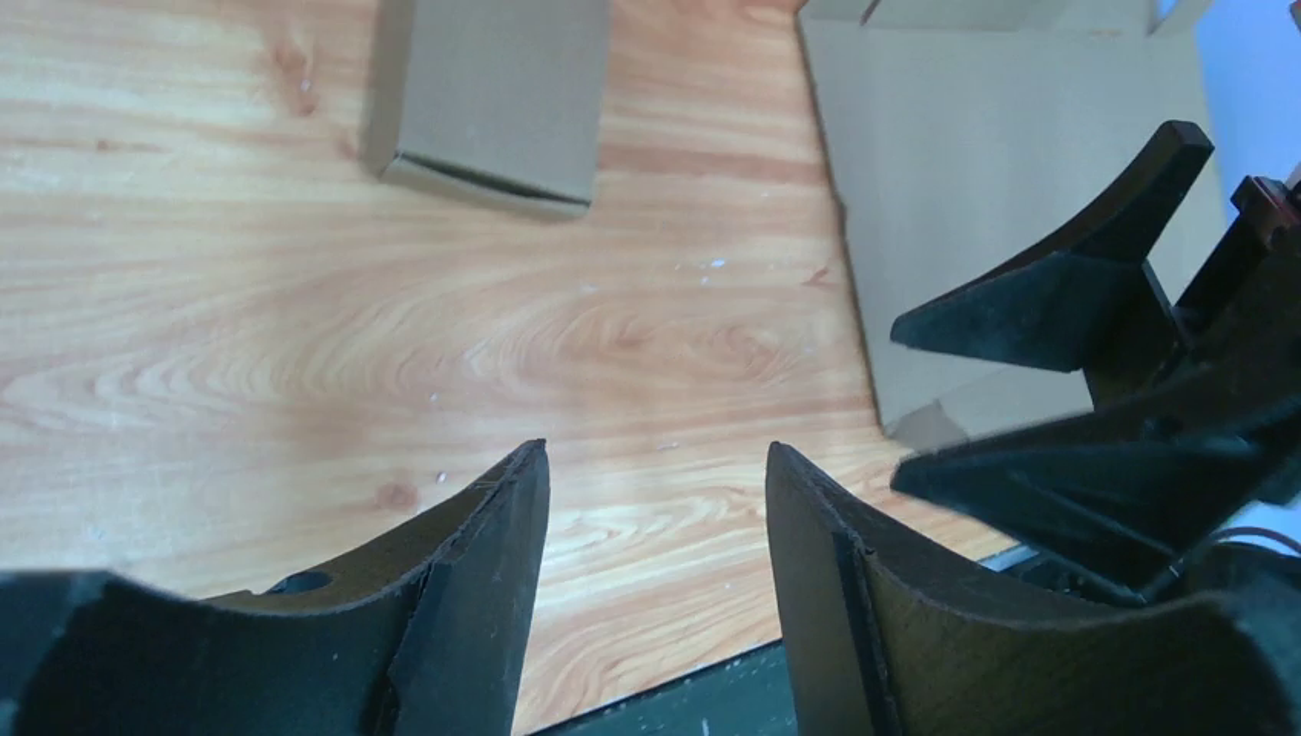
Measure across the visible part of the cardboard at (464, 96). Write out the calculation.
Real size ~ 9.3 cm
Edges: (373, 88), (599, 110)
Size in the image = sqrt((599 - 373)**2 + (110 - 88)**2) = 227 px
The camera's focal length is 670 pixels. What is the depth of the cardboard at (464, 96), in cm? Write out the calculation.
Distance = focal length * real size / size in the image = 670 * 9.3 / 227 = 27.4 cm
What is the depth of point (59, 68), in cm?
21.8
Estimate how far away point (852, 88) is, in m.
0.41
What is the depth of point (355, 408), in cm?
26.2
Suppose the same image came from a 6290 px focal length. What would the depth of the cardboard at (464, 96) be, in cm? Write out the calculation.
Distance = focal length * real size / size in the image = 6290 * 9.3 / 227 = 257.7 cm
